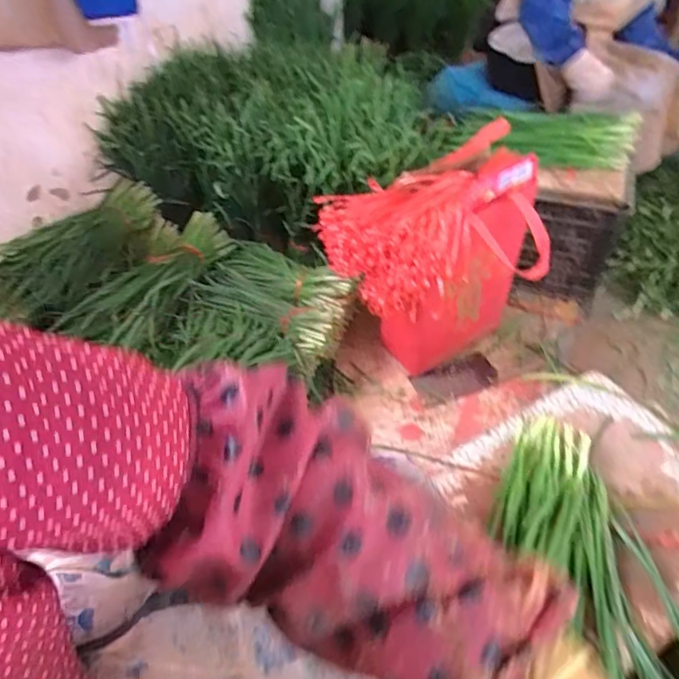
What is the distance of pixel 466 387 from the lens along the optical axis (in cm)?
111.8

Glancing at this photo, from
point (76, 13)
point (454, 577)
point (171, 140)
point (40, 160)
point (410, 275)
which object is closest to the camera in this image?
point (454, 577)

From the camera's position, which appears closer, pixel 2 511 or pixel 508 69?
pixel 2 511

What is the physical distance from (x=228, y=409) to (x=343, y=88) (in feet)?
3.679

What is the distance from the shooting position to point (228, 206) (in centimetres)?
120.7

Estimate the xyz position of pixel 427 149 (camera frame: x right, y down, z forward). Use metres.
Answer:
(0.182, -0.391, 1.047)

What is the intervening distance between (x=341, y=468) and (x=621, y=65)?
1351 millimetres

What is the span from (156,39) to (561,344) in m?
1.180

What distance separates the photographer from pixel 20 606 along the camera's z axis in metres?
0.186

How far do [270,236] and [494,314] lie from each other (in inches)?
21.85

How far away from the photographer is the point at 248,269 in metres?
1.165

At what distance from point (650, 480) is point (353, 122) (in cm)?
84.9

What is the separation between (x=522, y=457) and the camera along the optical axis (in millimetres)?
690

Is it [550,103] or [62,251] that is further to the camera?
[550,103]

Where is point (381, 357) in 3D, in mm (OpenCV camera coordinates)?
(99, 43, 1203)

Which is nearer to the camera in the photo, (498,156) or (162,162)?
(498,156)

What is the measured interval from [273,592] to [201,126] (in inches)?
42.31

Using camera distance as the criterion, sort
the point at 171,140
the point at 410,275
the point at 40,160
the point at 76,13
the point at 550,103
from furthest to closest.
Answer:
the point at 550,103, the point at 171,140, the point at 40,160, the point at 76,13, the point at 410,275

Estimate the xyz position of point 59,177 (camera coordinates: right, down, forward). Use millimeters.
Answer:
(-610, -353, 1107)

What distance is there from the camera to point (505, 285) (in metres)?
1.081

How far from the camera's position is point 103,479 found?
0.667 feet

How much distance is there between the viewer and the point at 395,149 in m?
1.003

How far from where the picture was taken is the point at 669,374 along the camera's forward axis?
1.102 meters
